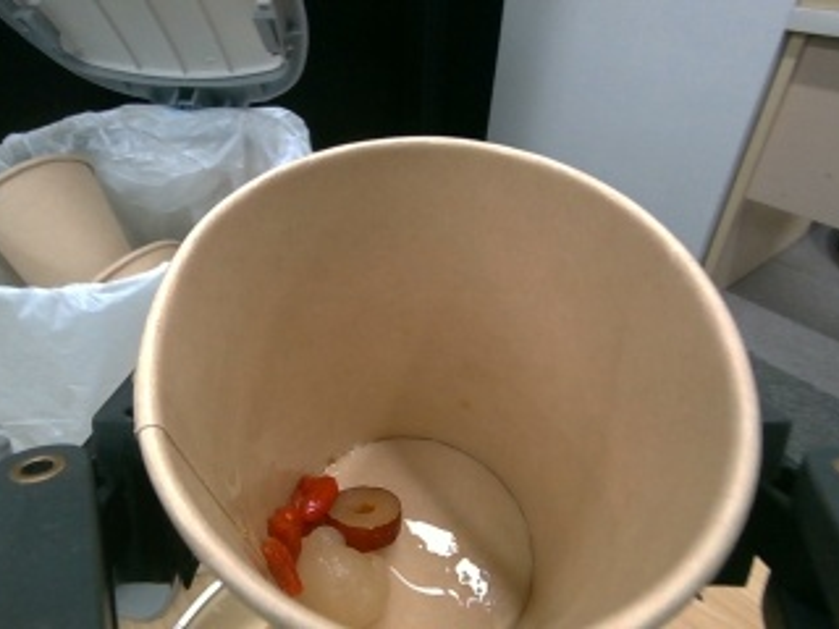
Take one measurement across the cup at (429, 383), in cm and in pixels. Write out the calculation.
Real size: about 7.4 cm
Edge pixels: (137, 383), (751, 383)
Size in the image = 751 - 137 = 614 px
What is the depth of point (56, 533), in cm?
5.6
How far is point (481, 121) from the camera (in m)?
1.520
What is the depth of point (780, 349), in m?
1.357
